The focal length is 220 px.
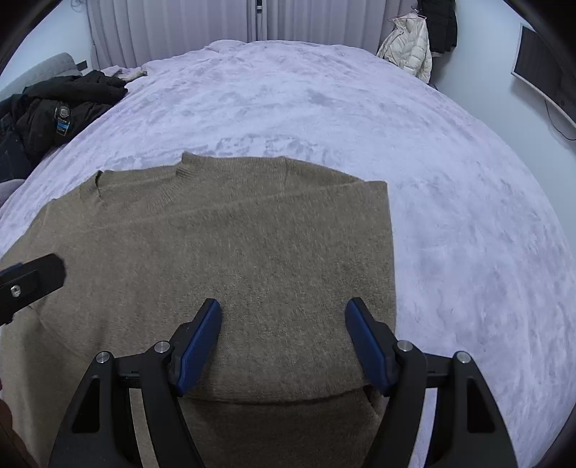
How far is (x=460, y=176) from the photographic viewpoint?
0.204 meters

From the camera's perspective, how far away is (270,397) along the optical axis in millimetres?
93

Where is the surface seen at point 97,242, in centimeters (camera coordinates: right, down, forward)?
(-17.0, -0.3, 15.0)

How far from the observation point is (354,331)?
0.100m

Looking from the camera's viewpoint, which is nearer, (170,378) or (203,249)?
(170,378)

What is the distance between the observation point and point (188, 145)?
0.232 metres

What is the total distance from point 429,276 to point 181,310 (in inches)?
6.67

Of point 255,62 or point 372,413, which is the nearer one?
point 372,413

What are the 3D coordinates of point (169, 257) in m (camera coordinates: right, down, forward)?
(-0.080, 0.008, 0.141)

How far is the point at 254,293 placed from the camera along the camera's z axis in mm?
126

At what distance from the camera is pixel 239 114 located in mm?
266

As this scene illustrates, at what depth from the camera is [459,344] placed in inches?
4.02

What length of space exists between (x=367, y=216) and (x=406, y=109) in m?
0.298

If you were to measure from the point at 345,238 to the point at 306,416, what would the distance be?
0.111 m

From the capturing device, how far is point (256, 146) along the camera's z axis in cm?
22.0

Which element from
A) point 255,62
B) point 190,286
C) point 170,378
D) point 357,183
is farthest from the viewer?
point 255,62

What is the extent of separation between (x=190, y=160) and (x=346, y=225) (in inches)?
6.28
